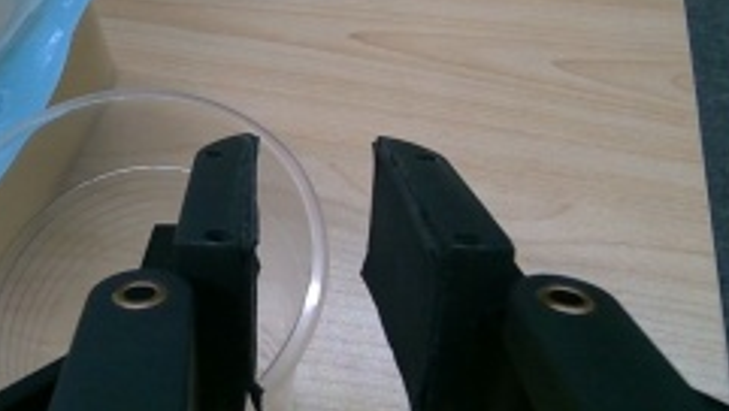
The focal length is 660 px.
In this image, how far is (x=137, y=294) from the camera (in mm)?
71

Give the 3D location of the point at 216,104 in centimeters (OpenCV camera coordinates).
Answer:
(-5.4, -3.7, 23.3)

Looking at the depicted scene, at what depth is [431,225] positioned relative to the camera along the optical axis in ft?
0.275

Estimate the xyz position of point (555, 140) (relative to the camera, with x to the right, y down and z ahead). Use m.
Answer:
(0.063, -0.022, 0.233)

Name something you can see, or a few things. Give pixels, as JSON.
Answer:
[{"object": "clear round plastic cup", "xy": [74, 225]}]

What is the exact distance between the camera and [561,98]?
24.2cm

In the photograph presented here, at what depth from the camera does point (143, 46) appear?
252mm

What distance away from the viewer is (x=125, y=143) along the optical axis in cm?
22.7

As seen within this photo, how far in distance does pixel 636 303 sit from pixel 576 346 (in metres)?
0.147

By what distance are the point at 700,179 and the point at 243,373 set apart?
0.191 meters

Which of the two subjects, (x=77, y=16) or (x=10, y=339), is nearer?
(x=77, y=16)

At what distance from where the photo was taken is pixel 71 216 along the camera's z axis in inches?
8.34

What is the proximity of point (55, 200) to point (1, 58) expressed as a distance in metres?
0.080

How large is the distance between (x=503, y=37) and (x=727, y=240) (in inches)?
31.85

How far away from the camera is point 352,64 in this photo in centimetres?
24.8

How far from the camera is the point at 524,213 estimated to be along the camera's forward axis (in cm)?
21.8

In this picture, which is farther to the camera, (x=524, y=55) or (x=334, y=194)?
(x=524, y=55)
